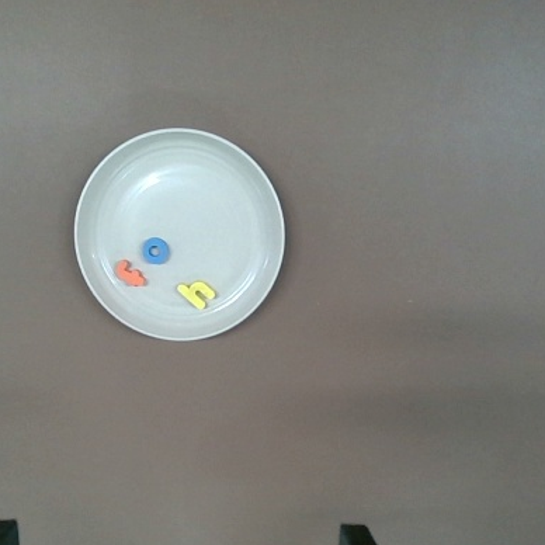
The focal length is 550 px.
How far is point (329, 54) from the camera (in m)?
0.487
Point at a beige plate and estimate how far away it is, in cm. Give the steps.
Location: (188, 174)
Endpoints: (180, 128), (180, 340)
Span in pixels = 340 − 128 = 212 px
True span ≈ 19.9 cm
Depth = focal length × true span ÷ span in pixels = 550 × 19.9 ÷ 212 = 51.6 cm
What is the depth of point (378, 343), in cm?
56.1
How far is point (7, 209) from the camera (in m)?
0.530
